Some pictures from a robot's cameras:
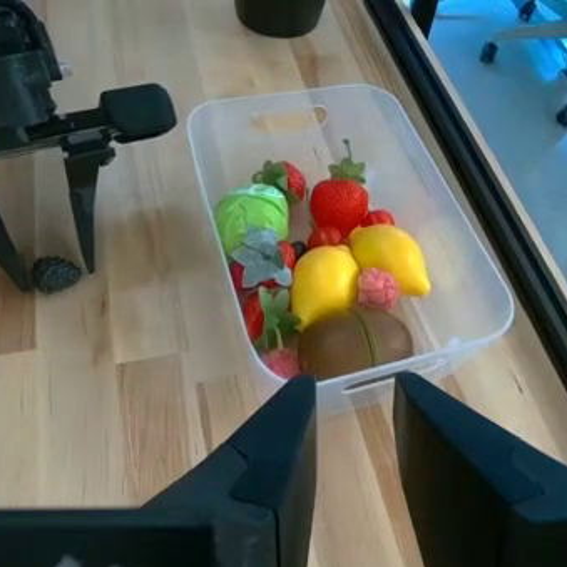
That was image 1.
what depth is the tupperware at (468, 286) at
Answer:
The depth is 33.0 cm.
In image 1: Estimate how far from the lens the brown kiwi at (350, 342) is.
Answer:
About 29.8 cm.
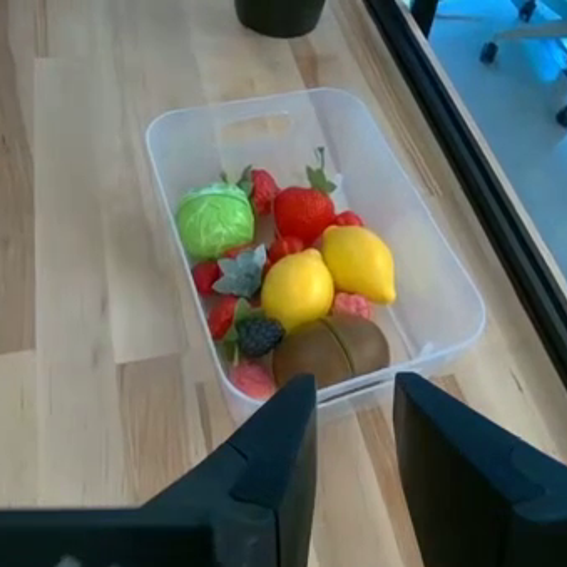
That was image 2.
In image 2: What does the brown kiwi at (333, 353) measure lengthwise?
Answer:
It's 6.7 cm long.
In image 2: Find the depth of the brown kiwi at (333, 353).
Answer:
The brown kiwi at (333, 353) sits about 29.3 cm away.
